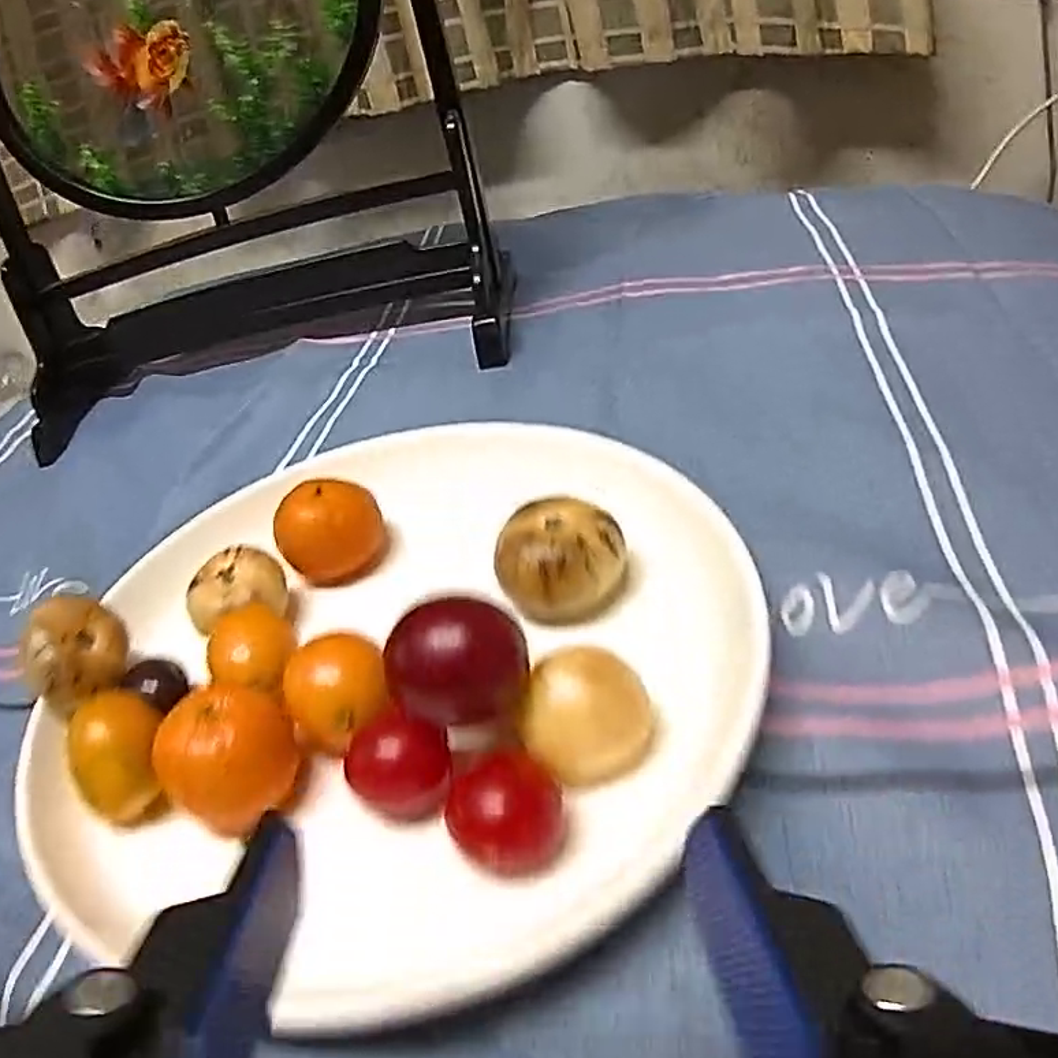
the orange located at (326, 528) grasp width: 44 millimetres.
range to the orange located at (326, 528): 319 millimetres.
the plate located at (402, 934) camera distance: 216 millimetres.
